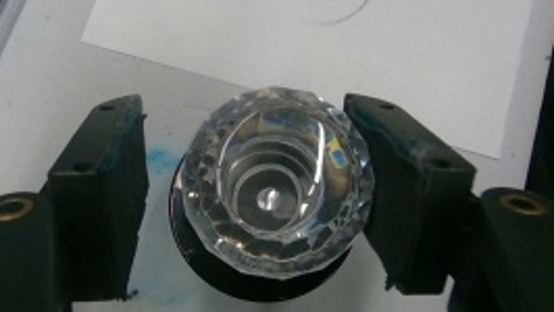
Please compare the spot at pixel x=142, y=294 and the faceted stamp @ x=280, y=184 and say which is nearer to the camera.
The faceted stamp @ x=280, y=184 is nearer the lens.
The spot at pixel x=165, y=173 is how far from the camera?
Somewhere near 14.5 cm.
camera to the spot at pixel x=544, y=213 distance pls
I'd estimate 7.9 cm.
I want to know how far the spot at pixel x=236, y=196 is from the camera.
I'd say 9.0 cm.
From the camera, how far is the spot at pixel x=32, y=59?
Approximately 14.9 cm.
